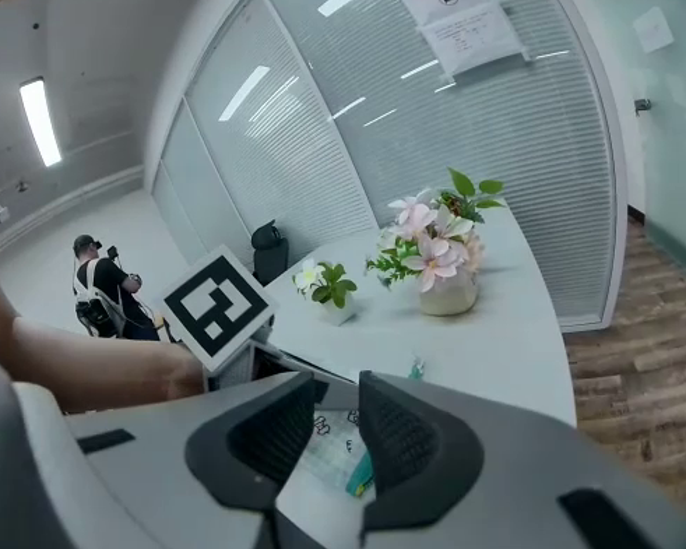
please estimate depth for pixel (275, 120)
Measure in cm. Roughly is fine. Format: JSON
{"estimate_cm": 100}

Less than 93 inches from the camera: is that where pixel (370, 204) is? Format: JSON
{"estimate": true}

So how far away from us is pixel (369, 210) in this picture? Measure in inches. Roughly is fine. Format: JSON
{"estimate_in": 40}

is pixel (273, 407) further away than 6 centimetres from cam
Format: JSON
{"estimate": true}

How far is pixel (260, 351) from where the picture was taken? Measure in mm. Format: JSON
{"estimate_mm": 146}

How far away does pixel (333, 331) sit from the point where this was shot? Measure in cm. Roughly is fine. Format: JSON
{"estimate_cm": 43}

